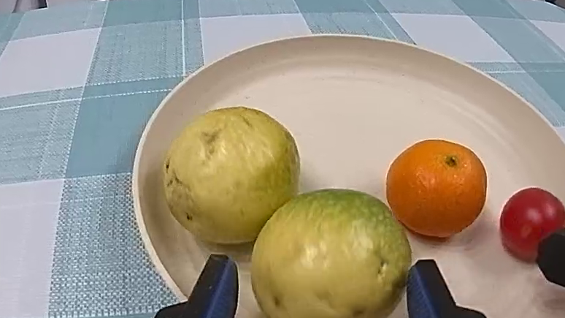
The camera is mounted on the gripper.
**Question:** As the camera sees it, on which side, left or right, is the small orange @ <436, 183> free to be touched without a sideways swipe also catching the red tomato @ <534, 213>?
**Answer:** Left.

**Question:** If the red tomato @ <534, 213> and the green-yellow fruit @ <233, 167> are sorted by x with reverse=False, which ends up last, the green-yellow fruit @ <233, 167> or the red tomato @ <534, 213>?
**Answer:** The red tomato.

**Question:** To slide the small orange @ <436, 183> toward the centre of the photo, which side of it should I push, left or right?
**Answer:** Right.

